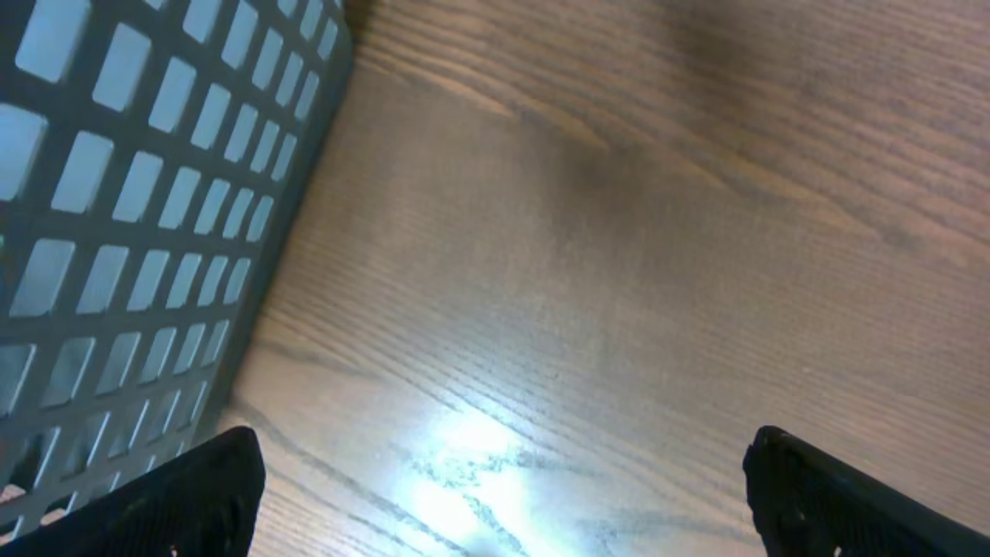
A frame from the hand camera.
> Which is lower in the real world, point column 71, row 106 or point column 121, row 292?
It's point column 121, row 292.
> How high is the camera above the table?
The camera is at 30.5 cm.
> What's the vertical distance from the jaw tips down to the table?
I'd estimate 20.9 cm.
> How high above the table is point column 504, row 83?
It's 0.0 cm up.
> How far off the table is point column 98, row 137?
It's 16.9 cm up.
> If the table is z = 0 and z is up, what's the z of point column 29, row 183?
It's 18.5 cm up.
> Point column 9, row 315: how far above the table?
It's 17.7 cm up.
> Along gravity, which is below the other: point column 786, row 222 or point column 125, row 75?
It's point column 786, row 222.
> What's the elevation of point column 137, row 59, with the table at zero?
It's 16.5 cm up.
